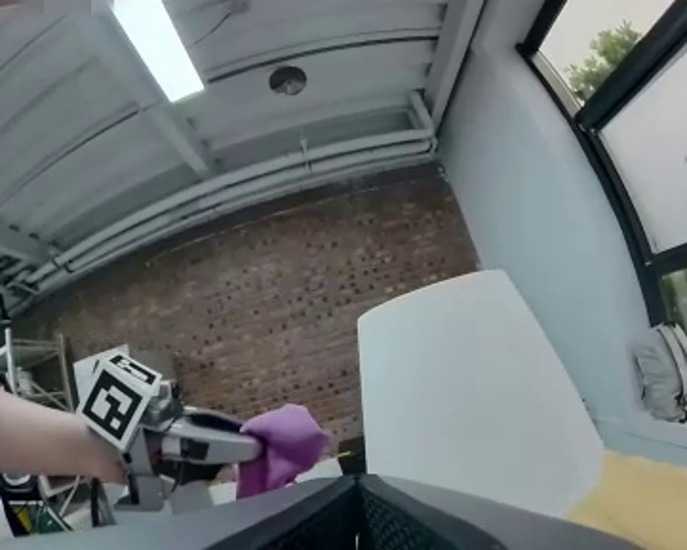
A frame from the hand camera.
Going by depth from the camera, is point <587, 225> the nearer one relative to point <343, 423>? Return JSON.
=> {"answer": true}
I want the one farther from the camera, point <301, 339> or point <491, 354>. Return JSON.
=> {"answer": "point <301, 339>"}
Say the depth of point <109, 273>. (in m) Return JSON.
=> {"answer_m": 2.39}
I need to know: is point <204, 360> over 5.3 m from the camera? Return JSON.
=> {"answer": false}
